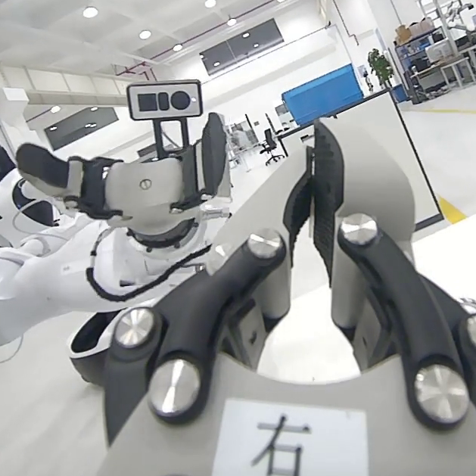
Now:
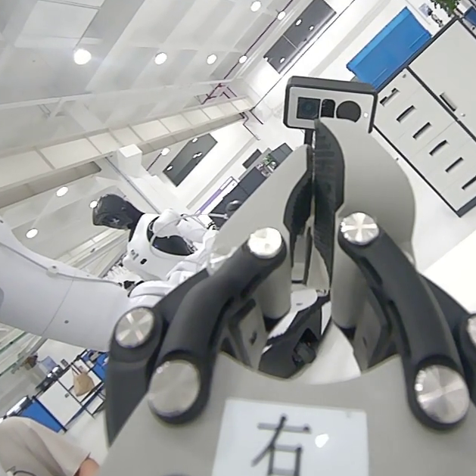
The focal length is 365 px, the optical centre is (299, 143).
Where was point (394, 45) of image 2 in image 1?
[330, 92]
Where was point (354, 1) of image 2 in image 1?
[303, 38]
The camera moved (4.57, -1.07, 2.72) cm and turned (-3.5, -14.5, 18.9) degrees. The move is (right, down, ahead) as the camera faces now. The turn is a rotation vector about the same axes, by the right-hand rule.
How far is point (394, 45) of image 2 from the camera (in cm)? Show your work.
In image 1: (330, 92)
Lens distortion: small
Without the rotation = (330, 92) rotated by (3.5, 14.5, -18.9) degrees = (403, 43)
Parallax in x = 403 - 394 = 9 px, too small to triangulate
Estimated depth ~ 218.5 cm
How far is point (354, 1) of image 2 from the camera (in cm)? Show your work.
In image 1: (303, 38)
Lens distortion: small
Without the rotation = (303, 38) rotated by (3.5, 14.5, -18.9) degrees = (357, 0)
Parallax in x = 357 - 354 = 3 px, too small to triangulate
Estimated depth ~ 660.0 cm
